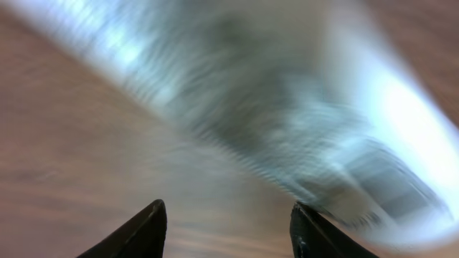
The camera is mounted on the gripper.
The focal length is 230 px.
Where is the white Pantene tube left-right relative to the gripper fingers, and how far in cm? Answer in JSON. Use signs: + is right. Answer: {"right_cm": 2.0}
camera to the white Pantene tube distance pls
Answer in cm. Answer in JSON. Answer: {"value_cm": 9.9}
